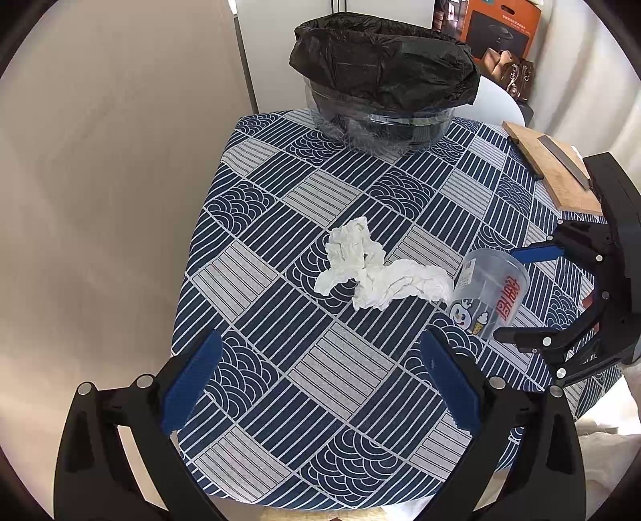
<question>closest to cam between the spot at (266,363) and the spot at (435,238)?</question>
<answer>The spot at (266,363)</answer>
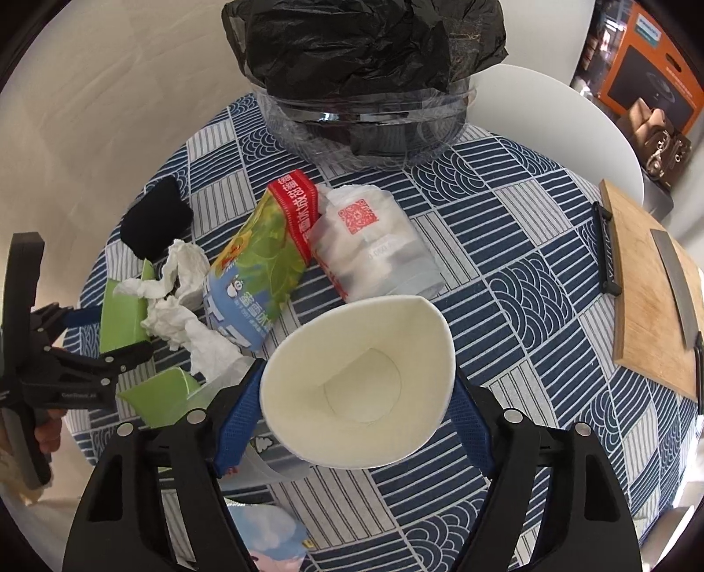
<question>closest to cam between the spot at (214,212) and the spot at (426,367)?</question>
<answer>The spot at (426,367)</answer>
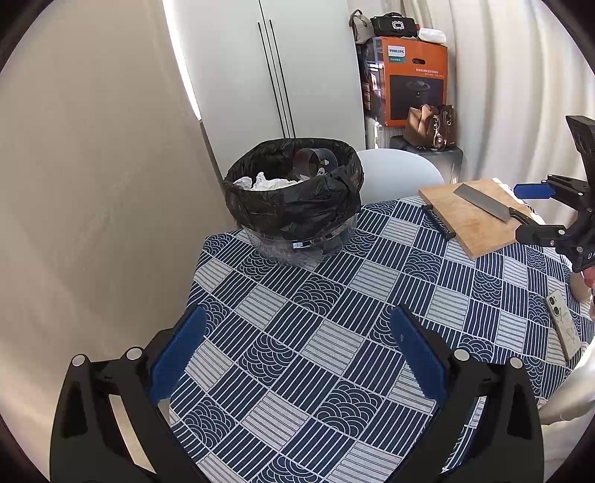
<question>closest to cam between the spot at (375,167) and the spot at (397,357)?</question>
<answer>The spot at (397,357)</answer>
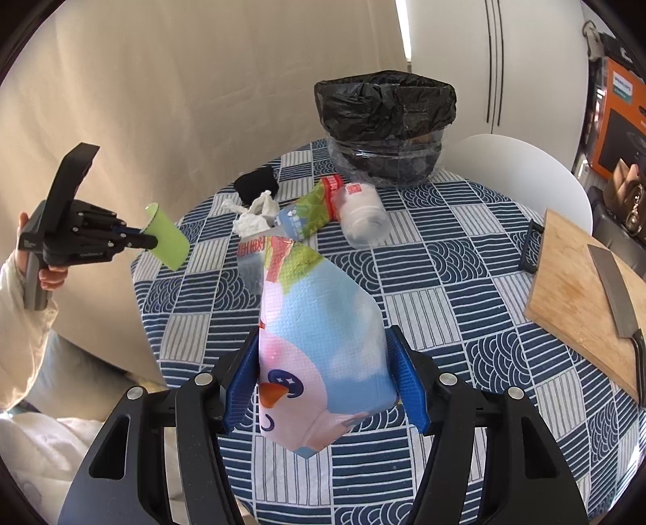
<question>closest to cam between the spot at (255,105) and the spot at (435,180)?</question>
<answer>The spot at (435,180)</answer>
